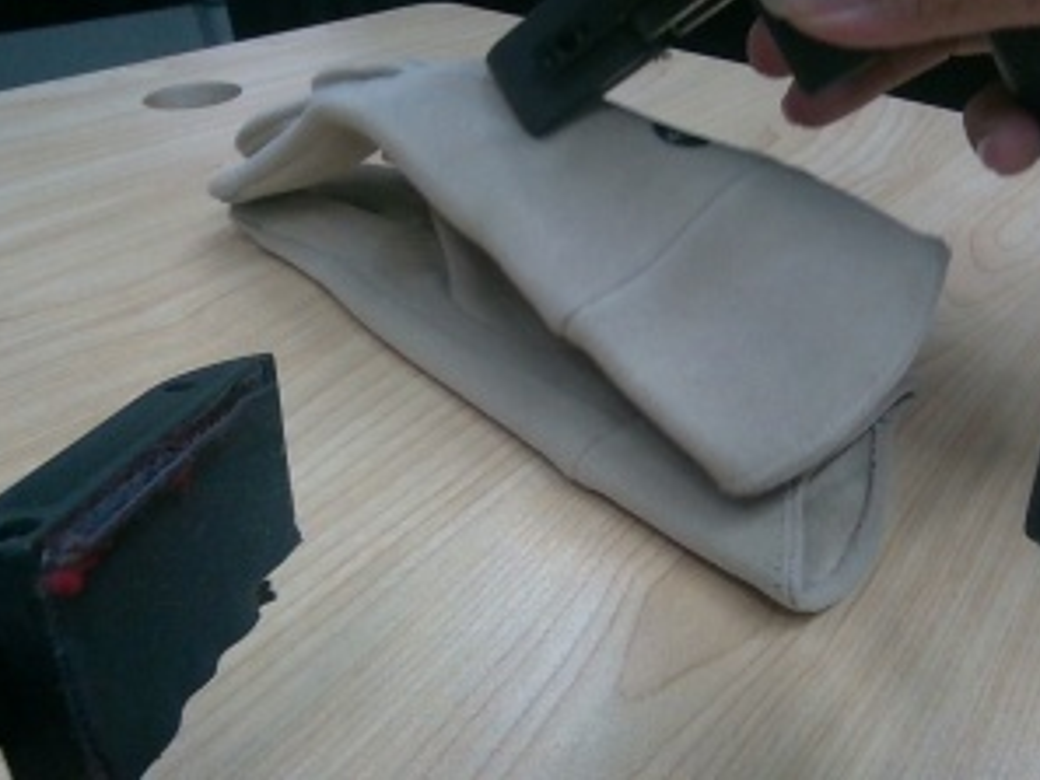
The depth of the fabric is 17.8cm.
The fabric is approximately 8.4cm in width.
The object referred to as the fabric is roughly 18.9cm long.
